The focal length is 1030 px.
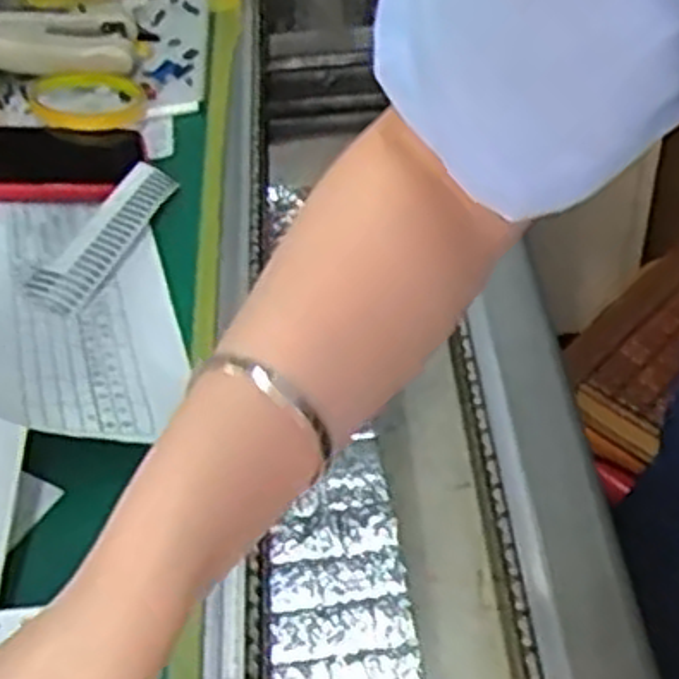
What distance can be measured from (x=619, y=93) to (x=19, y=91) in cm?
62.8

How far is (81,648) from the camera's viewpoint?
0.29m

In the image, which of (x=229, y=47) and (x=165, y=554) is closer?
(x=165, y=554)

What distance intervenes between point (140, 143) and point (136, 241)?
12.9 centimetres

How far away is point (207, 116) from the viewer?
0.79 metres

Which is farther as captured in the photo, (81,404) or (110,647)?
(81,404)

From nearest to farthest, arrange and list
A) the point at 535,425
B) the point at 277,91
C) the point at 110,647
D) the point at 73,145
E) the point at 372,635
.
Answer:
the point at 110,647, the point at 535,425, the point at 372,635, the point at 73,145, the point at 277,91

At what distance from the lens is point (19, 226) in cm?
67.5

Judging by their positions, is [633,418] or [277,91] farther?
[277,91]

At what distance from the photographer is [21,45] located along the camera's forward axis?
79.6 centimetres

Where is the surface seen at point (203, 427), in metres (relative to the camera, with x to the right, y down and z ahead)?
(-0.043, 0.028, 0.327)

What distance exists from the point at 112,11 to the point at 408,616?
0.55 meters

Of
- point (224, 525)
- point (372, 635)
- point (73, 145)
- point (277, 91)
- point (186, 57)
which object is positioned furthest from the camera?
point (277, 91)

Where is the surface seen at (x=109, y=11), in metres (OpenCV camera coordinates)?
(-0.186, -0.264, 0.856)

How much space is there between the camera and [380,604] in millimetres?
584

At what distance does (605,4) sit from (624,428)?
2.243ft

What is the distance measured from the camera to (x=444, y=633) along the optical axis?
570 millimetres

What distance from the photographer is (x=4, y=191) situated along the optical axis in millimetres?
693

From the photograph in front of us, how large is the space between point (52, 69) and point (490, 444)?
472 millimetres

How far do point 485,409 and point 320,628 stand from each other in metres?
0.15

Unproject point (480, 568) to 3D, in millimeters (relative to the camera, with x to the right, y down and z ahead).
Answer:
(84, 136, 604)

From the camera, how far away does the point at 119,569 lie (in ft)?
1.00

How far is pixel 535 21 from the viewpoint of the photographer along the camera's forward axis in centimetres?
26.8
